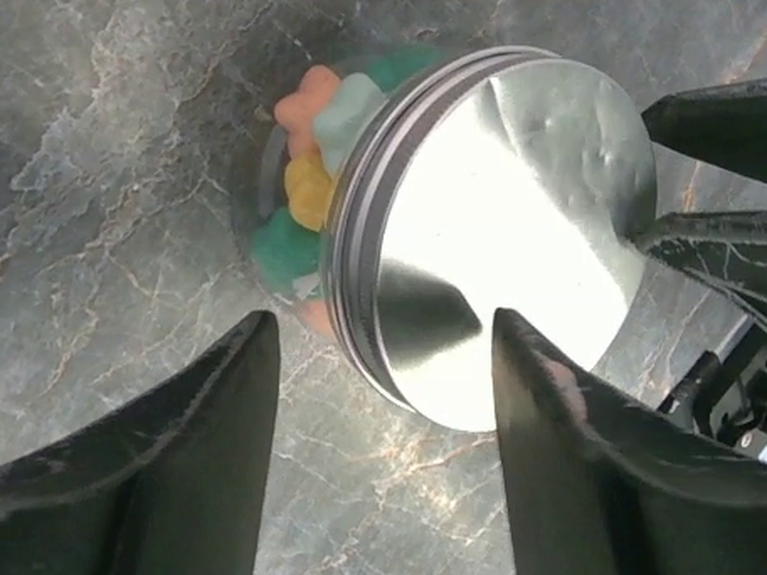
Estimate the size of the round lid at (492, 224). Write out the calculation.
Actual size ≈ 7.6 cm
Endpoints: (430, 419), (547, 54)
Size in pixels = √((547 - 430)² + (419 - 54)²) = 383 px
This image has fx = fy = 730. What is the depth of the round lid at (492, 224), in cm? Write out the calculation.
Depth = focal length · actual size / size in pixels = 730 · 7.6 / 383 = 14.5 cm
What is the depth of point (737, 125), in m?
0.175
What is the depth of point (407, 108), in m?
0.139
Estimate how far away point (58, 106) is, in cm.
15.5
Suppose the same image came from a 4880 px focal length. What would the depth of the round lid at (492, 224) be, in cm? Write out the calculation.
Depth = focal length · actual size / size in pixels = 4880 · 7.6 / 383 = 96.8 cm
